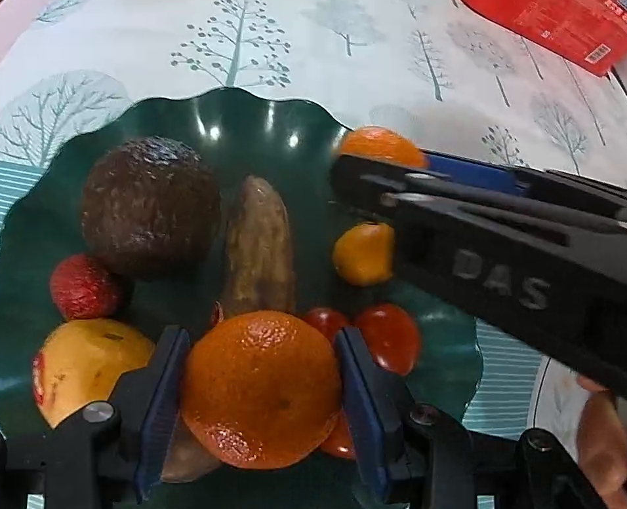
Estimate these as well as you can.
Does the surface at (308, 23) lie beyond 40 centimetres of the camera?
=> No.
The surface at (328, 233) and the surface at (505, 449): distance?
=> About 15.4 centimetres.
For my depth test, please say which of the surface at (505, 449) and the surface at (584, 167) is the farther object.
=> The surface at (584, 167).
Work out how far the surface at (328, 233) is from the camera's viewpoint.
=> About 21.5 centimetres.
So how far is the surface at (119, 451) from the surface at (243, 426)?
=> About 3.4 centimetres.
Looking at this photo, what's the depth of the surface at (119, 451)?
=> About 6.6 centimetres.
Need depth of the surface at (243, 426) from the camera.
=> About 9.4 centimetres.
